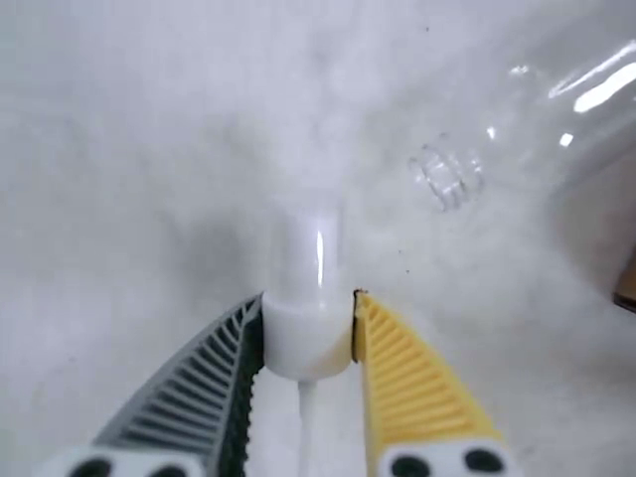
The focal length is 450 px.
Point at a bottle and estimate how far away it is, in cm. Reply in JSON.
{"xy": [531, 113], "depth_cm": 15.3}
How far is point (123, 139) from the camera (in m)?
0.145
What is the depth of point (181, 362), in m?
0.099
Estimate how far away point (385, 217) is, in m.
0.152
